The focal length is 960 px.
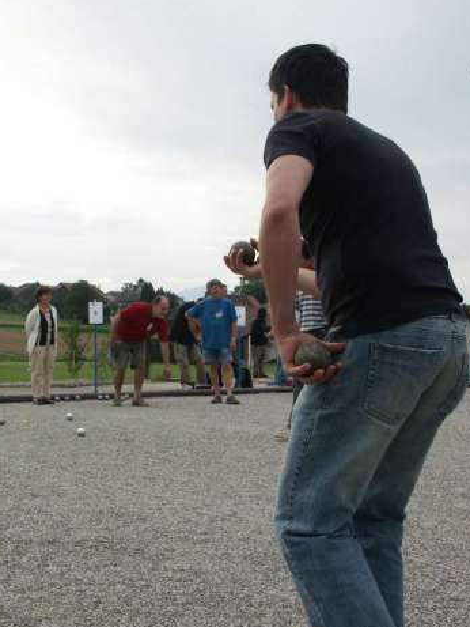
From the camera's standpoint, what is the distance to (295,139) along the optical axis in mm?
2424

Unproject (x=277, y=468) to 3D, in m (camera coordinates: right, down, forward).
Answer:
(0.35, 1.25, 7.74)

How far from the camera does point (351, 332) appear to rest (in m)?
2.44

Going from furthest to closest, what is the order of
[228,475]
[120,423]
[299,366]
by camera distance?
[120,423] > [228,475] > [299,366]

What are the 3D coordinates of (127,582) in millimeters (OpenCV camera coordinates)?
(-461, 1148, 4086)

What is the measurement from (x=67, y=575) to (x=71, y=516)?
4.58 ft

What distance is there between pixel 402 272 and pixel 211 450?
21.7ft

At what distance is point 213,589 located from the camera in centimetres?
397

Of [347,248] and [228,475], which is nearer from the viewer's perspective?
[347,248]

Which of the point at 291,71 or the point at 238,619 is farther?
the point at 238,619

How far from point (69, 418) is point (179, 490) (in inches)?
241

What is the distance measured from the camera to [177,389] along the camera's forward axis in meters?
18.5

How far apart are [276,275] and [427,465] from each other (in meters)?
5.99

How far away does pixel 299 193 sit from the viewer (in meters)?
2.37

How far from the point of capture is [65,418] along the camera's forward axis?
12.5m

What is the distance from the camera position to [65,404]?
15.6 metres

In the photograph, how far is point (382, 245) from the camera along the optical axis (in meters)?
2.47

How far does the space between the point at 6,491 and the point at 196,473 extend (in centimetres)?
156

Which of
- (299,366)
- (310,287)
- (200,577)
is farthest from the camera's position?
(200,577)

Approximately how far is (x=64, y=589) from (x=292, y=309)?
2.10 metres

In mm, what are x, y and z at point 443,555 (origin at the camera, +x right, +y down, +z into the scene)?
(1026, 1190, 4691)

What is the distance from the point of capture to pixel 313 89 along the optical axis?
2669 millimetres

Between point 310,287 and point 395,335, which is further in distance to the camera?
point 310,287
